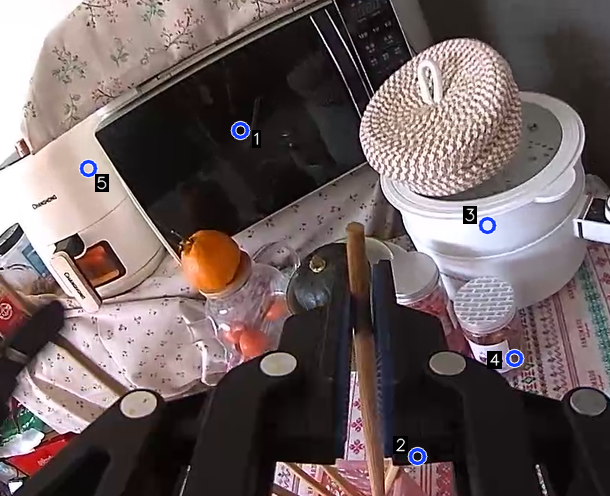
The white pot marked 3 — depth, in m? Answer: 0.406
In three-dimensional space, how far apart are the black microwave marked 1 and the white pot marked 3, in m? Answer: 0.358
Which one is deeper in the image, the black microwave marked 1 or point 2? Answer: black microwave marked 1
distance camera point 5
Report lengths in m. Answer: 0.668
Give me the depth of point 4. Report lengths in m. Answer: 0.421
